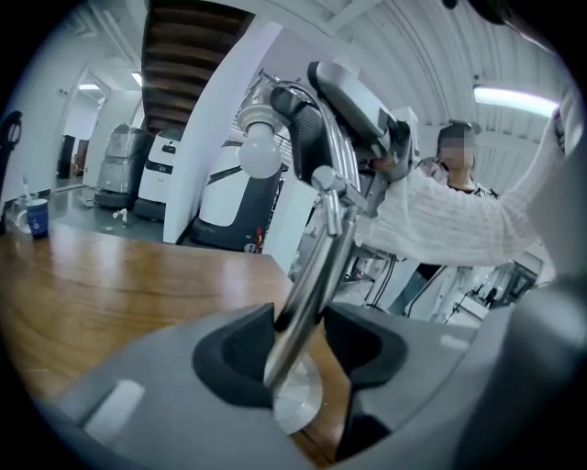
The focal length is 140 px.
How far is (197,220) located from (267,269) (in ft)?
4.063

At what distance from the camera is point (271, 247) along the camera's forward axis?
3.852 ft

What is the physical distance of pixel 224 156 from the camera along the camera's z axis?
113.1cm

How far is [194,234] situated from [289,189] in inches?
42.30

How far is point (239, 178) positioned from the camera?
1202mm

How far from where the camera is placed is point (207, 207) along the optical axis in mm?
1206

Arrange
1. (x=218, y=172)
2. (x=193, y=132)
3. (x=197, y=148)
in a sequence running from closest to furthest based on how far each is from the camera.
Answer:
(x=193, y=132) < (x=197, y=148) < (x=218, y=172)

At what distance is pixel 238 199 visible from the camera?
1248mm

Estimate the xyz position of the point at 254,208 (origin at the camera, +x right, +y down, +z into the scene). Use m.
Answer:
(-0.415, -0.254, 1.334)

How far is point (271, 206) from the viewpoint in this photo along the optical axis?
4.613 feet

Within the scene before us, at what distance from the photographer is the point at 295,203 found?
106.1 cm

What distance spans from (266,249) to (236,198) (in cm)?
56.7

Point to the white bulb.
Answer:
(260,155)

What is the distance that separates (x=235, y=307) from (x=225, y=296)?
3.9 cm

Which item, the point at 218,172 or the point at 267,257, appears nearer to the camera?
the point at 267,257

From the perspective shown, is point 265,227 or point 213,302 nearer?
point 213,302

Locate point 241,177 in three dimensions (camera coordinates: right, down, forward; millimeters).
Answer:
(-516, -538, 1207)

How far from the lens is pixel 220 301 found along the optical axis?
0.273m
